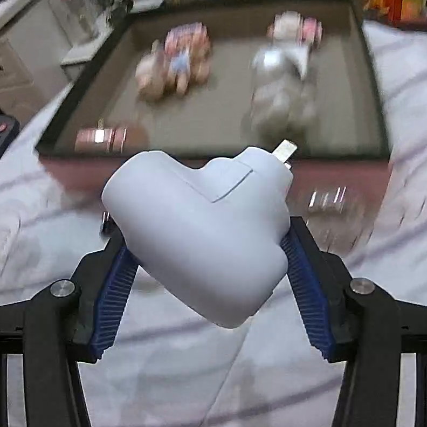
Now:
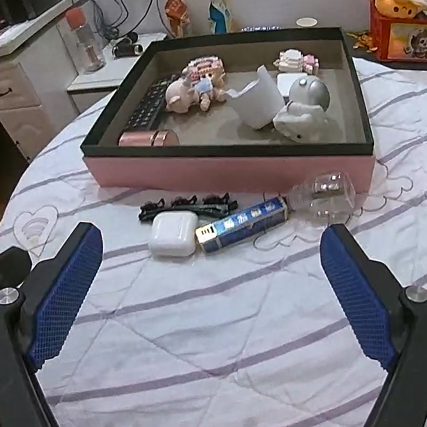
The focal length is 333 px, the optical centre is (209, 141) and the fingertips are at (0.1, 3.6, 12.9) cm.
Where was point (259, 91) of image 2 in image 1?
[248, 68]
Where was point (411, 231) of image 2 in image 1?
out of view
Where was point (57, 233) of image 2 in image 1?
[18, 246]
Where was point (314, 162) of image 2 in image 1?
[312, 170]
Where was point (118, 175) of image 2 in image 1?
[76, 180]
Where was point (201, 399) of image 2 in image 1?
out of view
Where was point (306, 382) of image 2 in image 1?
out of view
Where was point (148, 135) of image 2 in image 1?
[107, 131]
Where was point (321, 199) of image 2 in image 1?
[319, 216]
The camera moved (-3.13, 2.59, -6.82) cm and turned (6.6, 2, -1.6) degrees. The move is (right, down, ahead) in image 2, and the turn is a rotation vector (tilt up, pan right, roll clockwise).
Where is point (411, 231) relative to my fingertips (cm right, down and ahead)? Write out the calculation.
In image 1: out of view, so can't triangulate
Depth ≈ 23.6 cm
Right of the camera ≈ 17.1 cm
Down from the camera ≈ 7.5 cm
From the fingertips = (right, down, depth) - fingertips = (17.1, 7.5, 23.6) - (0.1, 3.6, 12.9) = (17.0, 3.9, 10.7) cm
Between the fingers? no
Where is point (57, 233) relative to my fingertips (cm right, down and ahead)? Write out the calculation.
In image 1: (18, 246)
Lens distortion: too large to triangulate
Depth ≈ 31.3 cm
Right of the camera ≈ -15.8 cm
Down from the camera ≈ 9.5 cm
From the fingertips = (right, down, depth) - fingertips = (-15.8, 9.5, 31.3) - (0.1, 3.6, 12.9) = (-15.9, 5.9, 18.4) cm
Between the fingers? no
